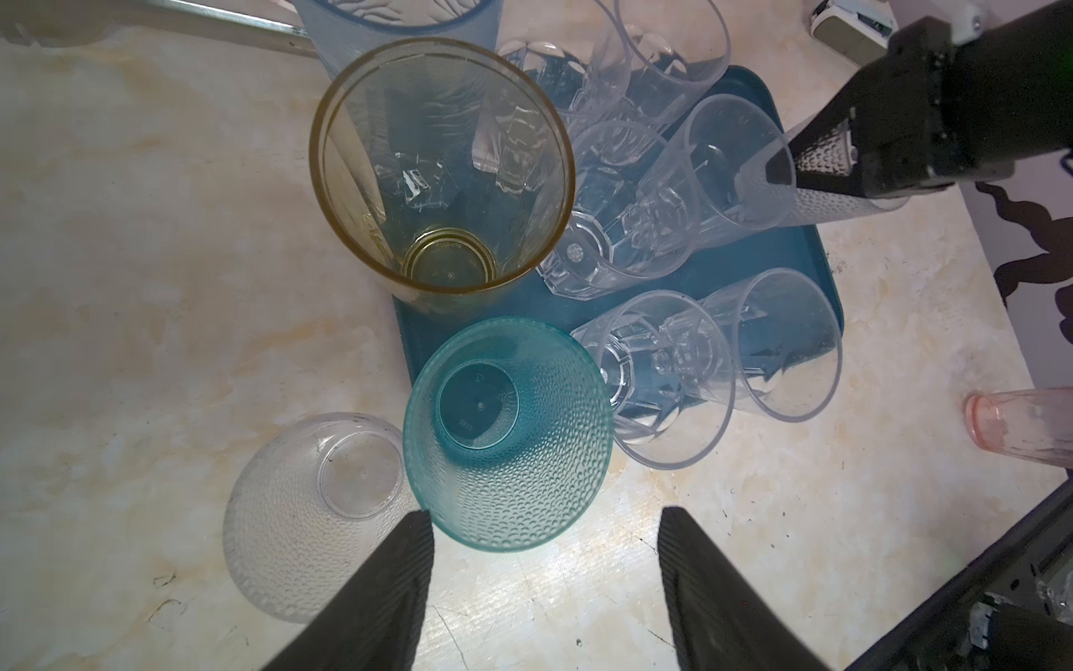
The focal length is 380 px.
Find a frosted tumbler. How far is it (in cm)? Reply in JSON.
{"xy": [508, 411], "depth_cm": 24.6}
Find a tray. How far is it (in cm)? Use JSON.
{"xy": [780, 247], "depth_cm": 35.4}
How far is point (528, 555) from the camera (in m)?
0.24
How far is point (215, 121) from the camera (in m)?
0.23
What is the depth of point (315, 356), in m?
0.22
